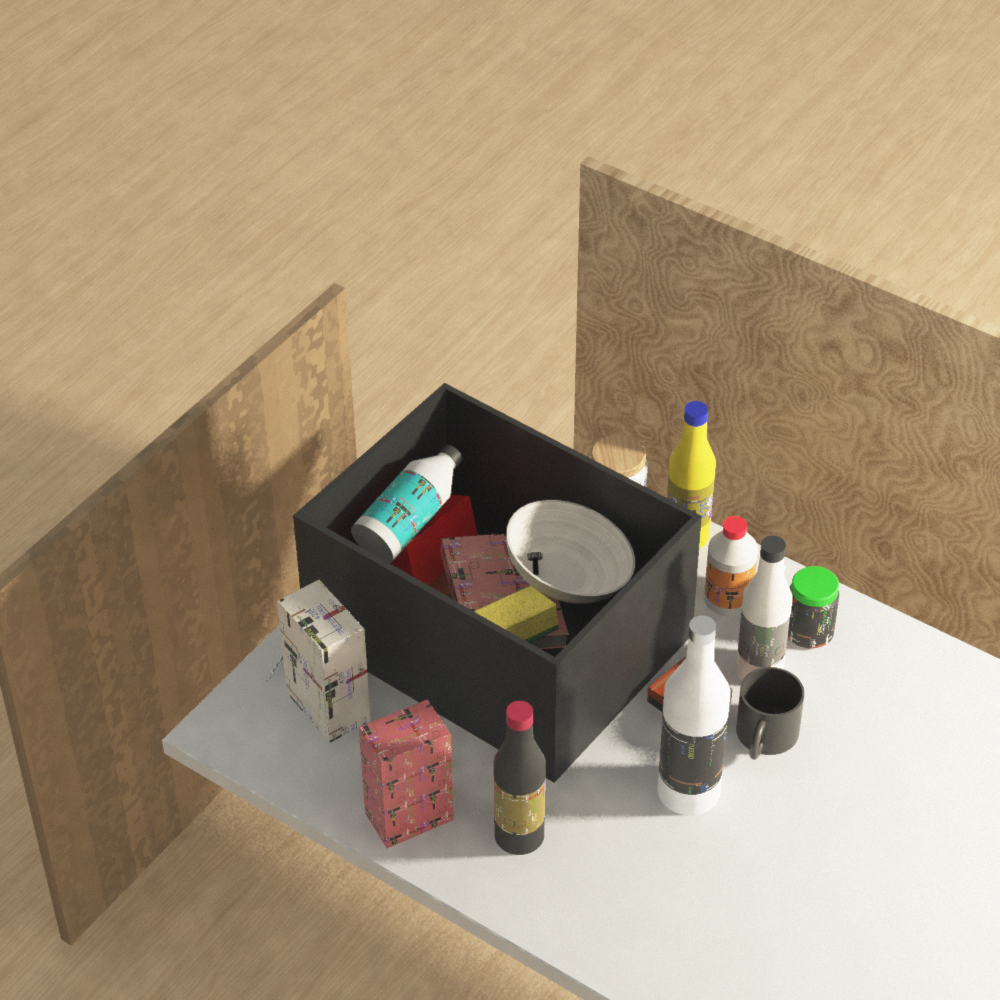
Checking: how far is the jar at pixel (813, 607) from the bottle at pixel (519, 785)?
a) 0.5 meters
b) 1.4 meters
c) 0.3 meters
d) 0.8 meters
a) 0.5 meters

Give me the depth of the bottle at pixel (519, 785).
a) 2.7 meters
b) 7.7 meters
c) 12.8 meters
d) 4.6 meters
a) 2.7 meters

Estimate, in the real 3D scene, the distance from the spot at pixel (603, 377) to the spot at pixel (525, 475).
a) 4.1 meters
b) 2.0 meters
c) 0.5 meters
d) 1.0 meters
c) 0.5 meters

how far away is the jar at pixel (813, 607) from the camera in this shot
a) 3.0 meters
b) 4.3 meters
a) 3.0 meters

